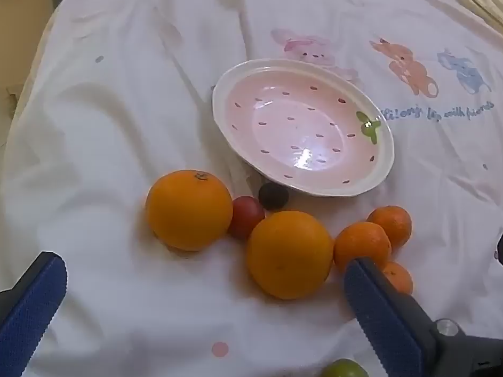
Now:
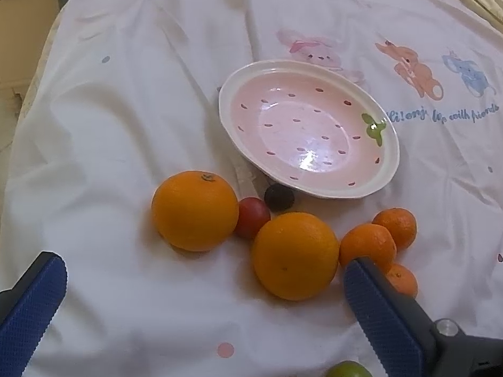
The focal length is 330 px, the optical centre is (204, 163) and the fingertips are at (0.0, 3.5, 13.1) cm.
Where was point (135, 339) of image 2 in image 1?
[132, 339]
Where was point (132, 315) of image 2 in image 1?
[128, 315]
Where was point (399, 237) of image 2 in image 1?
[394, 235]
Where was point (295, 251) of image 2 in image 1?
[290, 250]
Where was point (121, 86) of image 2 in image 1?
[116, 86]
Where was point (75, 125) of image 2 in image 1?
[69, 124]
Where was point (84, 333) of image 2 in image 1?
[80, 334]
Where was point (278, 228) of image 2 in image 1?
[273, 227]
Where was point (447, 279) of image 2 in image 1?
[443, 277]
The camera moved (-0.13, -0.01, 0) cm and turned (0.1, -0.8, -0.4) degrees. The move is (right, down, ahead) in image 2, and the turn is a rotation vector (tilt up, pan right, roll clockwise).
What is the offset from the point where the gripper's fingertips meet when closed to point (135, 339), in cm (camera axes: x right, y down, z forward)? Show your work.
Match in image 1: (132, 339)
Lens distortion: too large to triangulate
Estimated depth ~ 17.4 cm
Right of the camera ~ -4.1 cm
Down from the camera ~ 10.6 cm
Offset = (right, down, depth) - fingertips = (-4.1, 10.6, 17.4) - (0.0, 3.5, 13.1) = (-4.1, 7.1, 4.3) cm
If I closed now, would that point be between the fingertips? no
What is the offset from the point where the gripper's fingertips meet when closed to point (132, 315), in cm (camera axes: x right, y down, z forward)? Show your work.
Match in image 1: (128, 315)
Lens distortion: too large to triangulate
Estimated depth ~ 18.6 cm
Right of the camera ~ -4.5 cm
Down from the camera ~ 9.5 cm
Offset = (right, down, depth) - fingertips = (-4.5, 9.5, 18.6) - (0.0, 3.5, 13.1) = (-4.5, 6.0, 5.5) cm
If I closed now, would that point be between the fingertips? no
